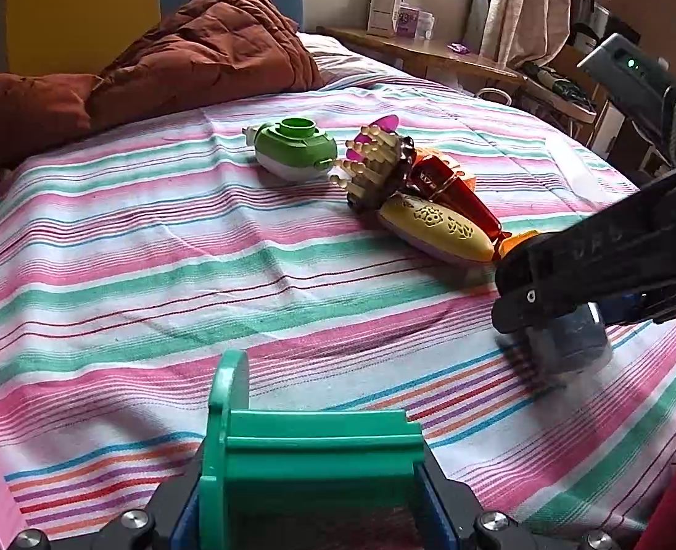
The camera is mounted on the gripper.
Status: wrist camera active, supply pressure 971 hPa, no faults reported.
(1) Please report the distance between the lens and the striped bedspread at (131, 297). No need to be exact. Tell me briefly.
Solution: Approximately 7 inches.
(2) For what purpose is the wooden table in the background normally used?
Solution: A table is normally used to provide a raised, flat surface on which items may be placed.
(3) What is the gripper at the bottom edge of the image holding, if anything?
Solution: A green plastic object with a flange
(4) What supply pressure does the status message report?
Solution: The status message reports a supply pressure of 971 hPa.
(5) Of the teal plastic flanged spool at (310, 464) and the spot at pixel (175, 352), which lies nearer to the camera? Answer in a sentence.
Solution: Pretty sure it's the teal plastic flanged spool at (310, 464).
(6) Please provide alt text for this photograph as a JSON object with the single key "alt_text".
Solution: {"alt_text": "A robotic gripper's view of a bed with a multicoloured striped cover, on which several colourful plastic objects are lying."}
